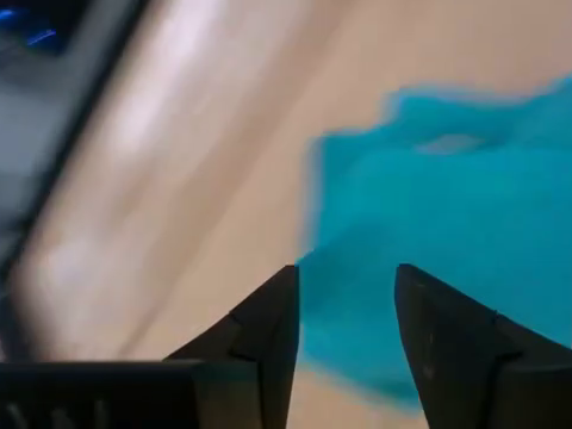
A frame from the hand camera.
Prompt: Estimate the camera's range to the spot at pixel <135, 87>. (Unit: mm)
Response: 400

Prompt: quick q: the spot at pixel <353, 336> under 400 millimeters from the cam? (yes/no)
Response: Yes

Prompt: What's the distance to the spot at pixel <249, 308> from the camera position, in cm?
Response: 7.7

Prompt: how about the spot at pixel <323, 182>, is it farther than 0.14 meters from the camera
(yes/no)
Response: Yes

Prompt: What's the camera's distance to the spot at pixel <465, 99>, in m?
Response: 0.205

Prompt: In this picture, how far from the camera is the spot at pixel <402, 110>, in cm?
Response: 22.6

